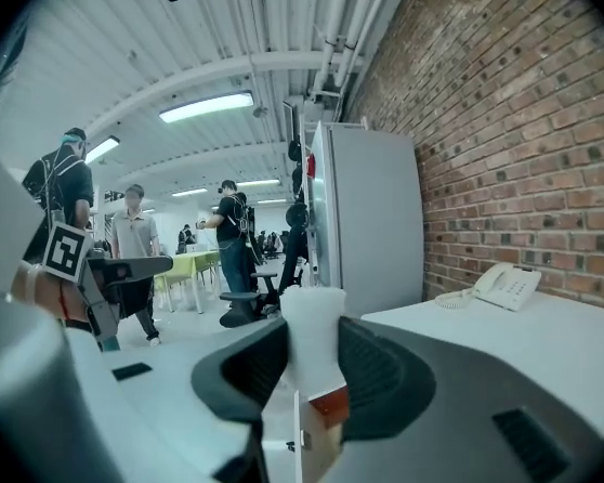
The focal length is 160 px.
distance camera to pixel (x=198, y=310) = 73.6 in.
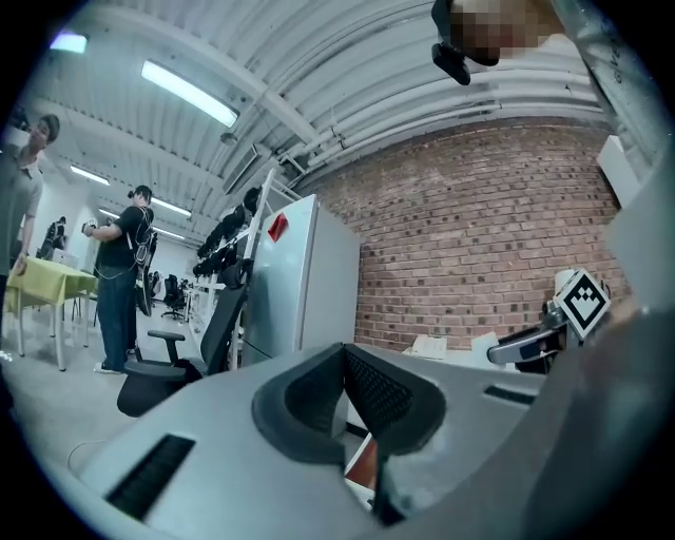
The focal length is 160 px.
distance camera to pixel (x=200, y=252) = 94.1 in.
